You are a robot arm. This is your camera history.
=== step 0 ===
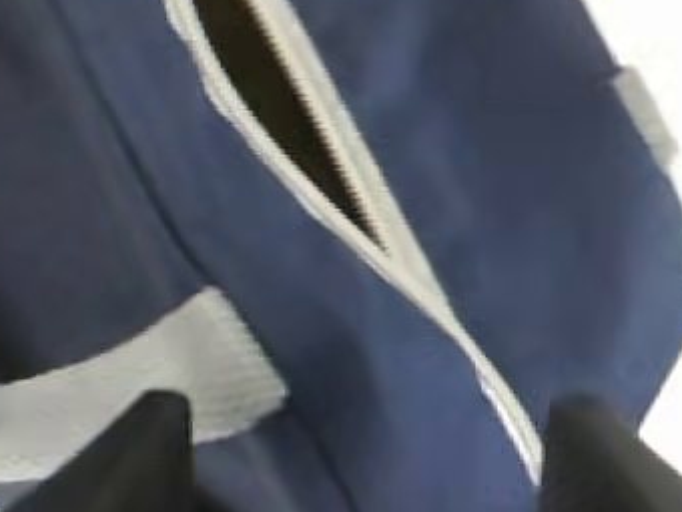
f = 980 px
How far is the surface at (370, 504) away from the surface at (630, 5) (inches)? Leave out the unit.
15.1
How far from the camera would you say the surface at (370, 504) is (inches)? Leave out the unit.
6.0
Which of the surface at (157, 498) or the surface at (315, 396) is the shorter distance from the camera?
surface at (157, 498)
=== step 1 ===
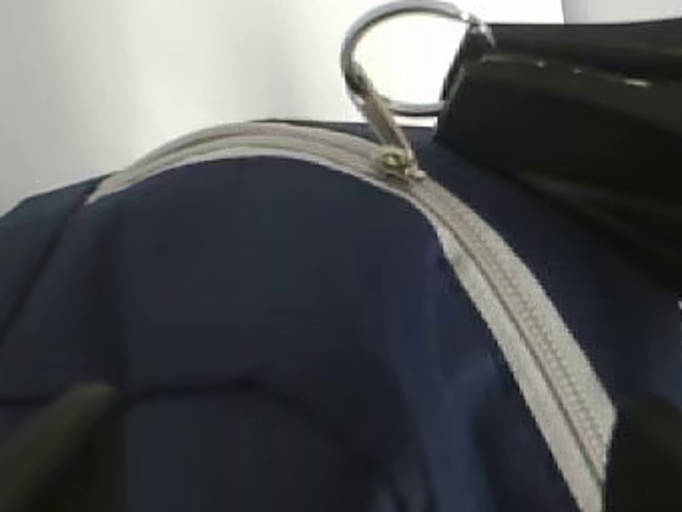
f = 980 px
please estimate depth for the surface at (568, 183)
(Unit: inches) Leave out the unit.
7.0
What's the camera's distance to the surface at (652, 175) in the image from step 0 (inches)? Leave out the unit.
7.5
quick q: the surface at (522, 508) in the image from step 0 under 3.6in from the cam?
no
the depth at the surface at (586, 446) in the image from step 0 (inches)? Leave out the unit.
4.1
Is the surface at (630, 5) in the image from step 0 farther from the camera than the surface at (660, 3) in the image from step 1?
no
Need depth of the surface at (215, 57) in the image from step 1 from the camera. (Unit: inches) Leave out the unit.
17.1
